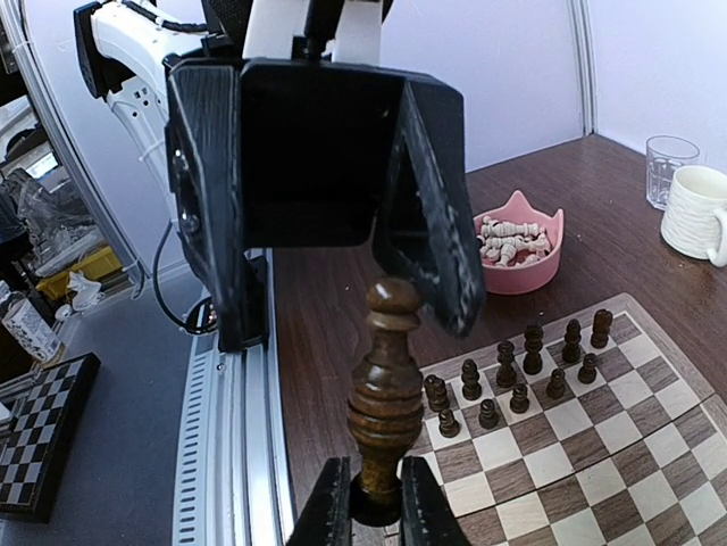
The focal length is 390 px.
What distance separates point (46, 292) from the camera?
0.728 metres

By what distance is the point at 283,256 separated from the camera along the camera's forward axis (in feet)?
2.020

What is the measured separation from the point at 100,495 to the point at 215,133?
457 mm

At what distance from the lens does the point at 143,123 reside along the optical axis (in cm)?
35.8

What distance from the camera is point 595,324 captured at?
0.287 metres

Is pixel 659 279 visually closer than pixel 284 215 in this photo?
No

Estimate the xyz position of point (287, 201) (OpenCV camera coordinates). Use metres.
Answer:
(-0.029, -0.024, 0.134)

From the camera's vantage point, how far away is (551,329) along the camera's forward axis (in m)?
0.329

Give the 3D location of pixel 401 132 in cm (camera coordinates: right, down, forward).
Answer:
(1.0, -4.3, 11.5)

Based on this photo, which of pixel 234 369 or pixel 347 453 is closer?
pixel 347 453

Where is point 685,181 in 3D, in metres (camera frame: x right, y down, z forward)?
(0.405, -0.113, 0.369)

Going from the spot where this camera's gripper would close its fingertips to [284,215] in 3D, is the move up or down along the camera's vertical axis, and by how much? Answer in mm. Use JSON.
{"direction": "up", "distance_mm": 74}

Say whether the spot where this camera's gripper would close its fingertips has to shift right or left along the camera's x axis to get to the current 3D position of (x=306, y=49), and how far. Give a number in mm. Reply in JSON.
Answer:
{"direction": "left", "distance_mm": 24}

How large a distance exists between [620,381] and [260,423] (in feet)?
1.111

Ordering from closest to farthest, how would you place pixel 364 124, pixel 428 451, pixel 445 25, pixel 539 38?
pixel 364 124 → pixel 428 451 → pixel 445 25 → pixel 539 38

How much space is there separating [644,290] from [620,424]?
191mm

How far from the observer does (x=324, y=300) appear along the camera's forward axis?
0.493 m

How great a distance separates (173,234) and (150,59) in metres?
0.487

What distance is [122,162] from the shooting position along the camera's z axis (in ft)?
1.885

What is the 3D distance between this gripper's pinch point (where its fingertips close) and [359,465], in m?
0.236

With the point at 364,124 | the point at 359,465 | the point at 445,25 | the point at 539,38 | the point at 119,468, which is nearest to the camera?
the point at 364,124

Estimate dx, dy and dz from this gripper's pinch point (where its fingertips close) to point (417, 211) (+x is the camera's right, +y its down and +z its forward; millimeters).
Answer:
(14, -74, 36)

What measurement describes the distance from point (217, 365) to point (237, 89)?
41.9 cm

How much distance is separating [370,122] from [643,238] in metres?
0.465

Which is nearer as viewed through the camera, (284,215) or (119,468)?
(284,215)

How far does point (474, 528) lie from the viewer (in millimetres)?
213

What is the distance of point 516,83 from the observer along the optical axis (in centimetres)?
66.4
